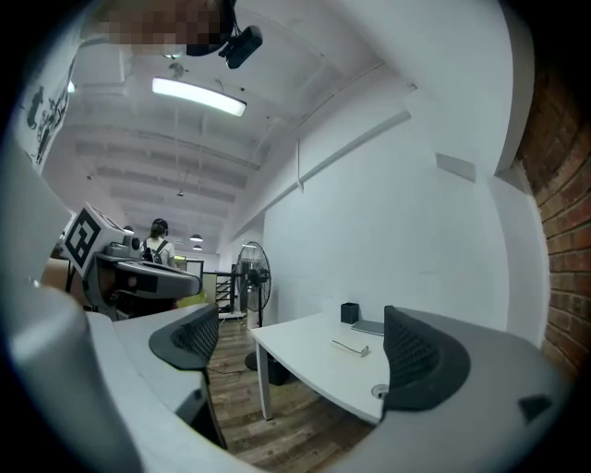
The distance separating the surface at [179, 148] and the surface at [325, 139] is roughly 3.2 metres.
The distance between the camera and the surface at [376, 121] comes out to 0.9 metres.
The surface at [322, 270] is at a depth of 1.2 metres.
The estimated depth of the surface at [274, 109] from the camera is 1.8 metres.
